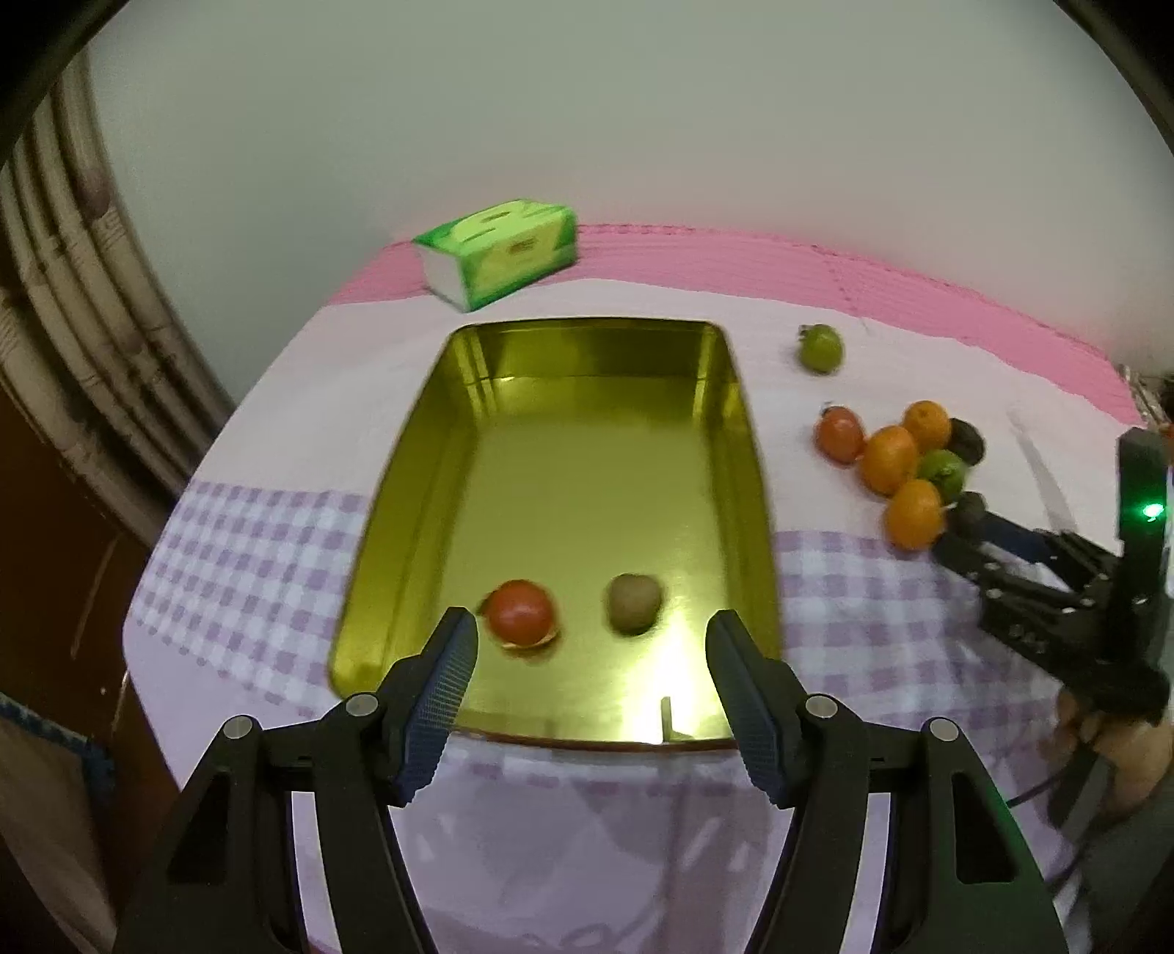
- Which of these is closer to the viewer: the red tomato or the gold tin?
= red tomato
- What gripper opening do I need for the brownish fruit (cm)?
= 2.5
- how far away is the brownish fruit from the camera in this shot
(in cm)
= 18.7
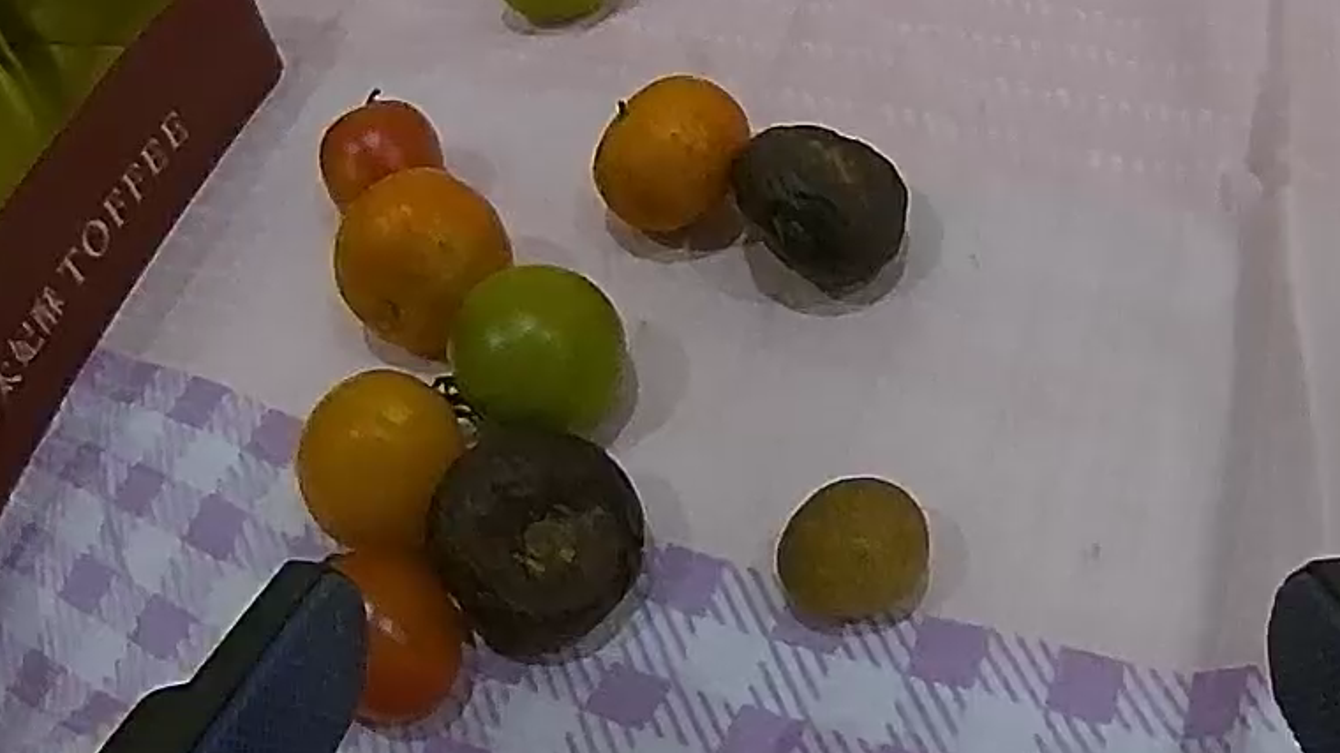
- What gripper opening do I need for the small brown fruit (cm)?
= 2.7
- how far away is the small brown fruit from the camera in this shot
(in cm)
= 17.7
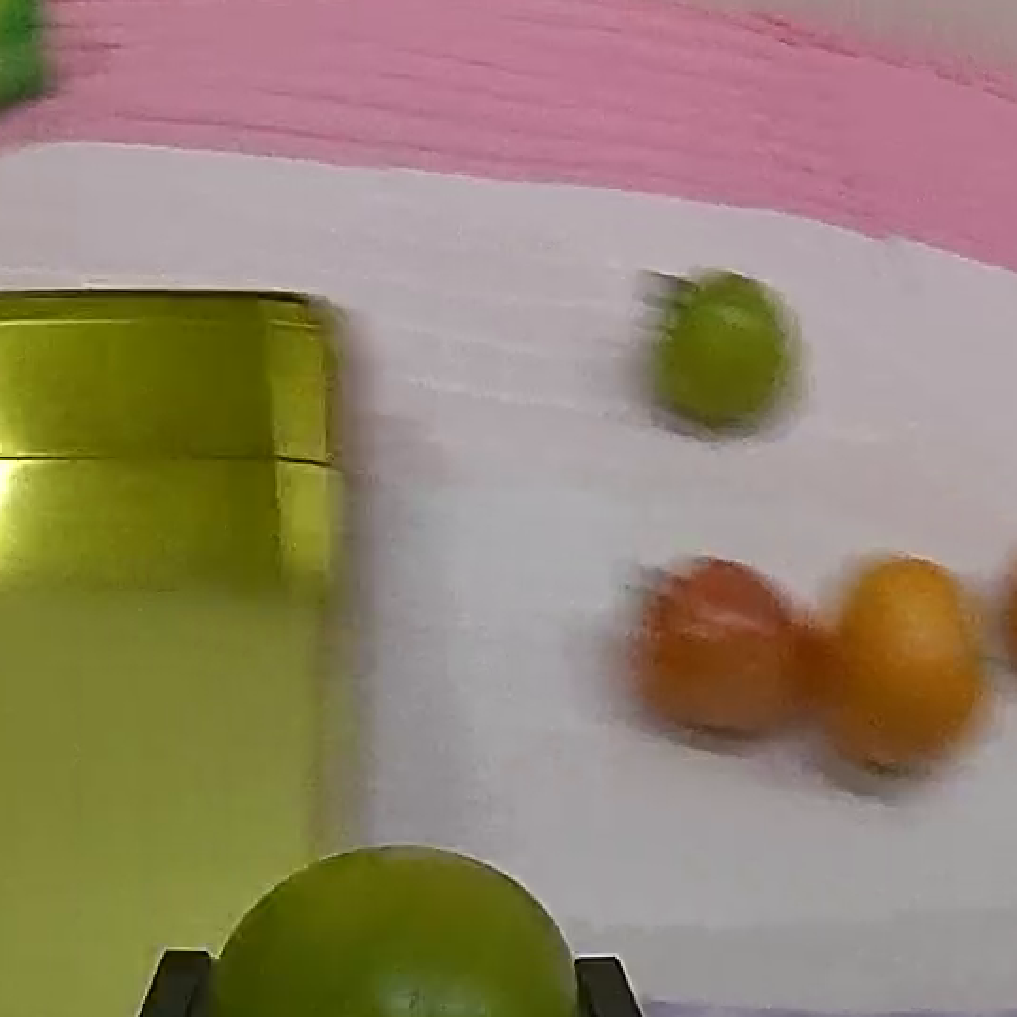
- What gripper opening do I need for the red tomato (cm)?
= 3.3
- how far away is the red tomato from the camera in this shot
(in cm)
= 20.0
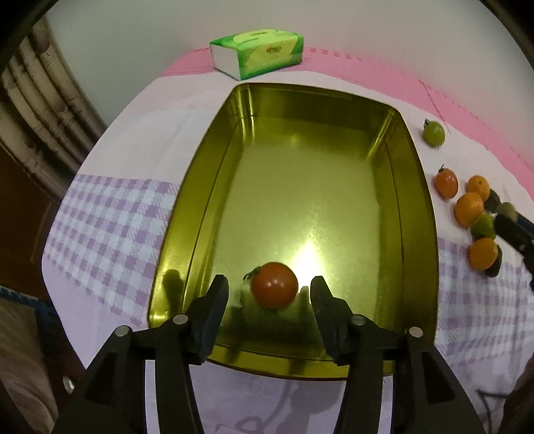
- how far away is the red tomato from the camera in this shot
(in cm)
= 12.1
